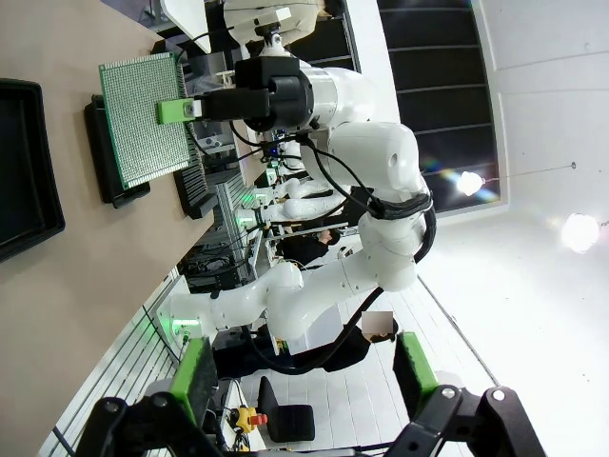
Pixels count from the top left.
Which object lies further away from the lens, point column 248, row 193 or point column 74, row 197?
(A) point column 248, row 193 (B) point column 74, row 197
A
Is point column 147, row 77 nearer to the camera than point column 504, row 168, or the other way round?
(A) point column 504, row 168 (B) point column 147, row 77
B
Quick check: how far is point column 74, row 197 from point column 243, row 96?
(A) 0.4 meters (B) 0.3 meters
B
